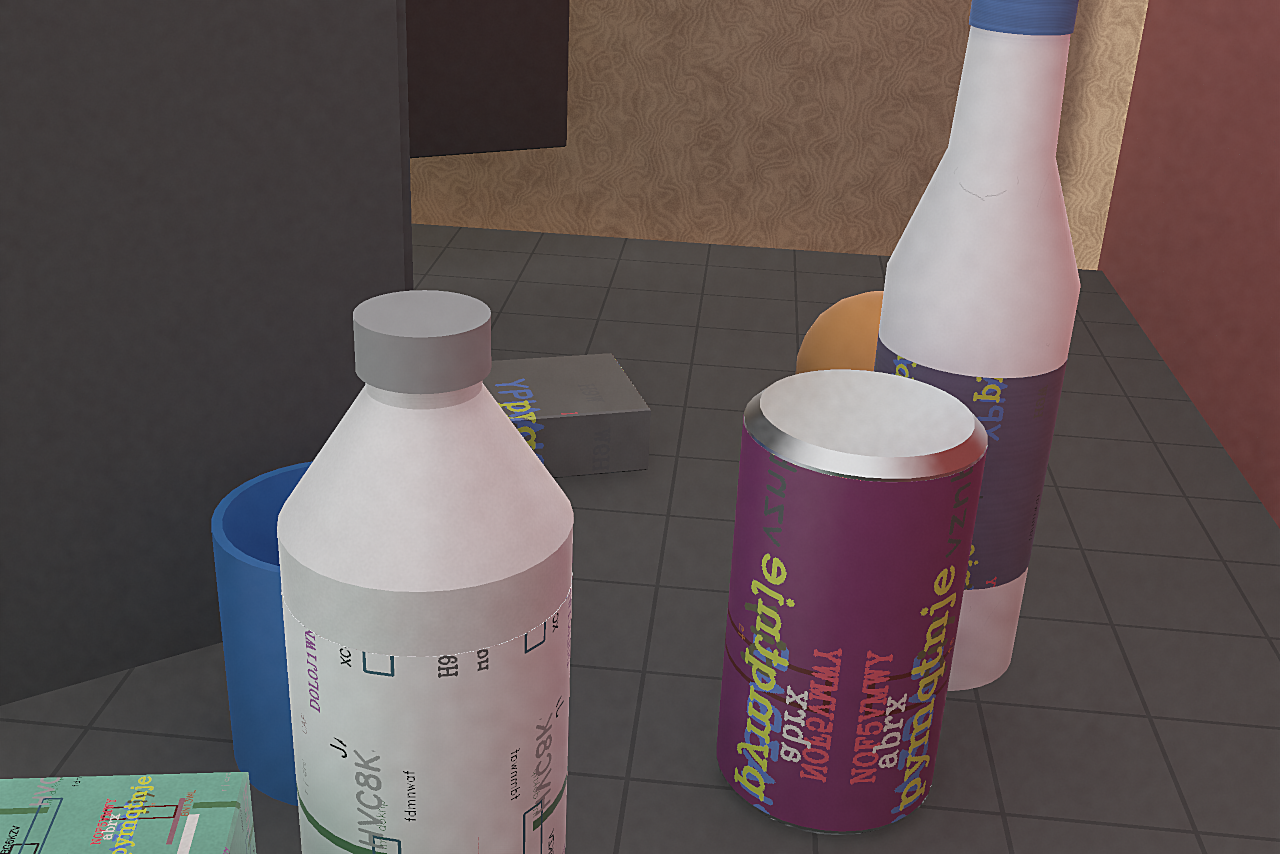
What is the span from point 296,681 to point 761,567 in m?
0.126

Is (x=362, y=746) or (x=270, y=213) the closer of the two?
(x=362, y=746)

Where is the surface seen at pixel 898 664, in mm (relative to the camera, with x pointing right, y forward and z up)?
(70, 370, -64)

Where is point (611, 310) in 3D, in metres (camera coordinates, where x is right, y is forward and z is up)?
(-0.016, 0.792, 0.067)

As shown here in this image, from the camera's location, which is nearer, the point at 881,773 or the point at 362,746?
the point at 362,746

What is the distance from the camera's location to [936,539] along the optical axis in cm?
35.6

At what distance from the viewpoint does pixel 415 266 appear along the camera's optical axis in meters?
0.849

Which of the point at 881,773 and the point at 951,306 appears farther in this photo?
the point at 951,306

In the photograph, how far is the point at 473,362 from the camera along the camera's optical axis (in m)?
0.296

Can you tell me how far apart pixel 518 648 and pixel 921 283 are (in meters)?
0.182

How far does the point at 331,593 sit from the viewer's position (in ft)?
0.972

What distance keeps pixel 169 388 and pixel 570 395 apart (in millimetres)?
210

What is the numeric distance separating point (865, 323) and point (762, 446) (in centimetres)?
24.7

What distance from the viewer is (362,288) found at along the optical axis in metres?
0.452

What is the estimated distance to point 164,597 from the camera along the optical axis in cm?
45.3

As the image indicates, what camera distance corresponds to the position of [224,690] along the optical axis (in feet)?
1.468

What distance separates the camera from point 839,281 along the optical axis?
85.7cm
